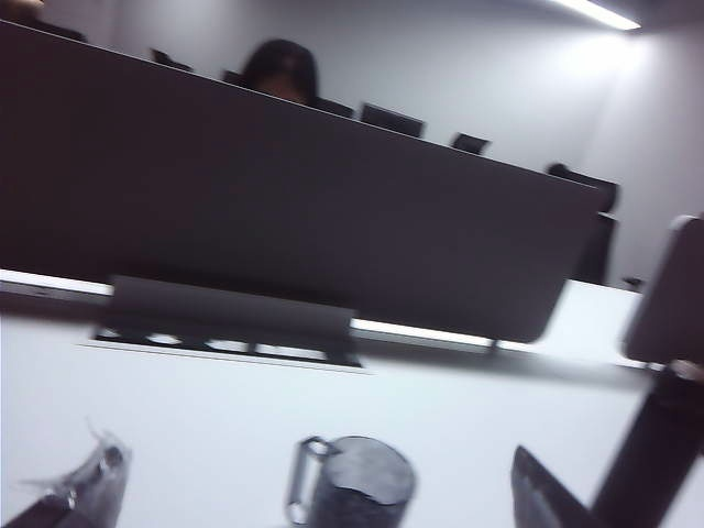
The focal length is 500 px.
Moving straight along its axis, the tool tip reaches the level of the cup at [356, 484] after 0.186 m.
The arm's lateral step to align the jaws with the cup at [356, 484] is 0.004 m to the right.
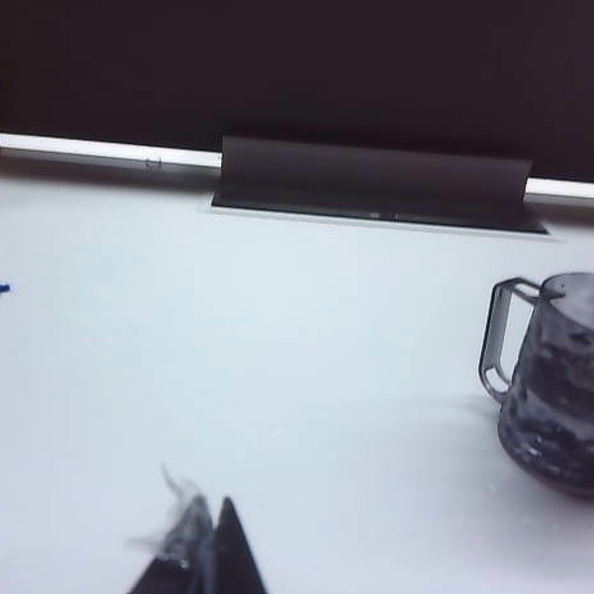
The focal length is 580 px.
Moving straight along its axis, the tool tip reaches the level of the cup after 0.164 m.
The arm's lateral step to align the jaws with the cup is 0.162 m to the right.
